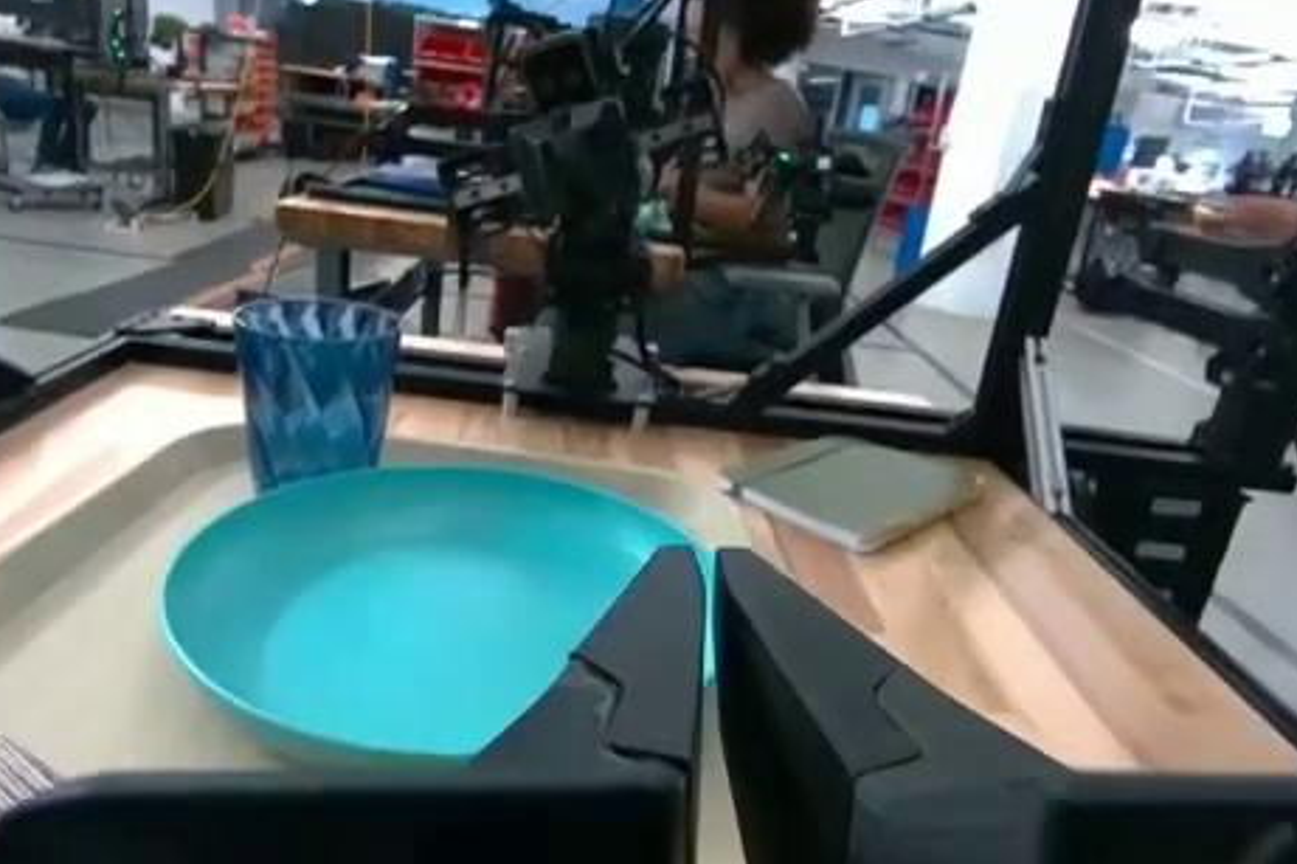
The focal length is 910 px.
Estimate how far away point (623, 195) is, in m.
0.595
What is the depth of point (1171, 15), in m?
4.659
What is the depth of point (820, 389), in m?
0.834
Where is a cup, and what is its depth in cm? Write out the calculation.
Location: (316, 341)
Endpoints: (247, 396), (392, 383)
Apparent size = √((392 - 247)² + (396 - 383)²) = 146 px
Physical size ≈ 7.5 cm
Distance from the camera = focal length × physical size / apparent size = 910 × 7.5 / 146 = 46.7 cm
